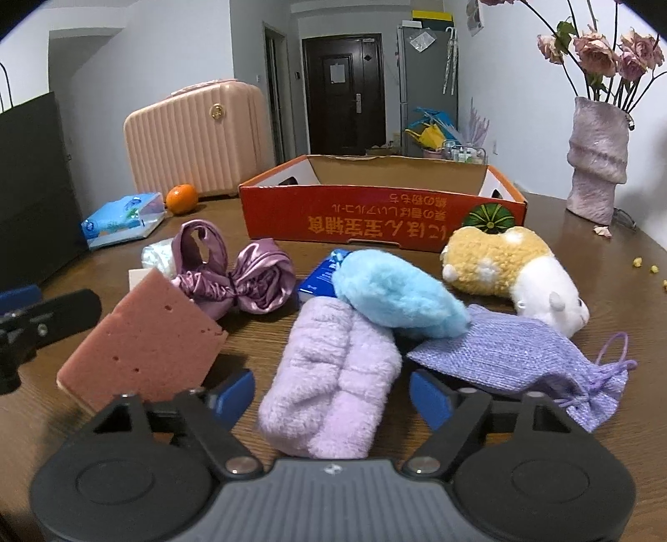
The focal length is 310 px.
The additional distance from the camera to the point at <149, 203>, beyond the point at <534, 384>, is 0.323 meters.
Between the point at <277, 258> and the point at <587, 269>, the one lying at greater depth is the point at <587, 269>.
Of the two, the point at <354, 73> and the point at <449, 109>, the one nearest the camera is the point at <449, 109>.
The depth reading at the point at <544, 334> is 0.144 meters.
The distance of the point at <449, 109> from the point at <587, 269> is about 2.887 meters.
